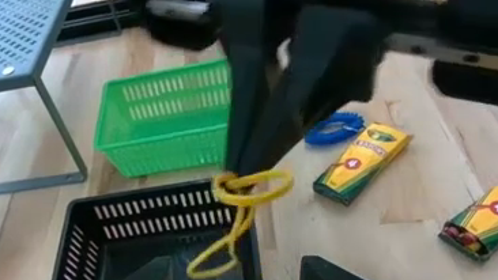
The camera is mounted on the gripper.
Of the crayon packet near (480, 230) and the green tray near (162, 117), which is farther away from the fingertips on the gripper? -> the green tray
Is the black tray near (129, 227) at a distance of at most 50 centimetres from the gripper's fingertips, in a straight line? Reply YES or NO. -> YES
